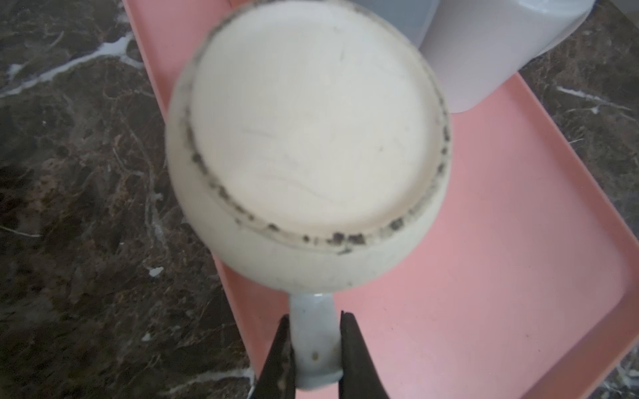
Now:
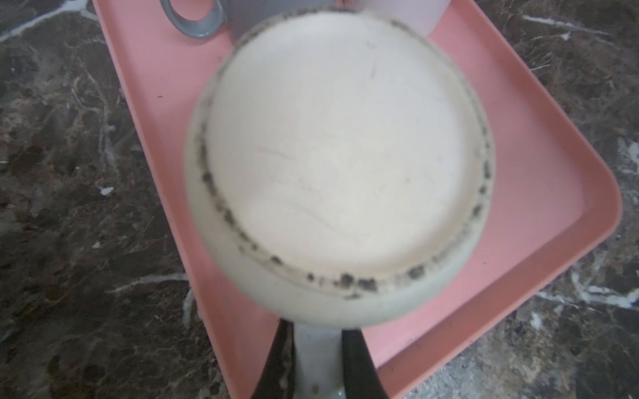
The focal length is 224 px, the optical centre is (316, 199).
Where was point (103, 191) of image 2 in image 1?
[152, 271]
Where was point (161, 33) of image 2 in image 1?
hidden
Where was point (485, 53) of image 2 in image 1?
[528, 126]
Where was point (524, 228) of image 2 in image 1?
[572, 312]
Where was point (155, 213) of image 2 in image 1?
[211, 299]
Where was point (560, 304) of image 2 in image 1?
[606, 391]
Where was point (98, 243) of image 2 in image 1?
[148, 335]
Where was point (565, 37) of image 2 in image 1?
[594, 111]
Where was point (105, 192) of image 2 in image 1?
[154, 273]
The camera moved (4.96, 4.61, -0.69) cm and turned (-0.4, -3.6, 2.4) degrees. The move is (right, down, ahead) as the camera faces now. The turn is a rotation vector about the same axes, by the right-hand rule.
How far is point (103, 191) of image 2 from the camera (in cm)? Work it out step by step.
Match in image 1: (152, 271)
Lens distortion: small
With the camera's turn undone = (152, 271) rotated by (0.4, 3.6, -2.4) degrees = (176, 273)
Parallax in y = 273 − 191 = 82 px
Pixels from centre = 273 − 199 = 74 px
Depth = (focal length × move down − pixels from centre × move ahead) ÷ parallax = (224 × 4.61 − 74 × (-0.69)) ÷ 82 = (1032.64 − (-51.06)) ÷ 82 = 1083.7 ÷ 82 = 13.2 cm
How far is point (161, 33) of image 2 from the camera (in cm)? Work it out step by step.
Match in image 1: hidden, so can't triangulate
Estimated depth ≈ 16.8 cm
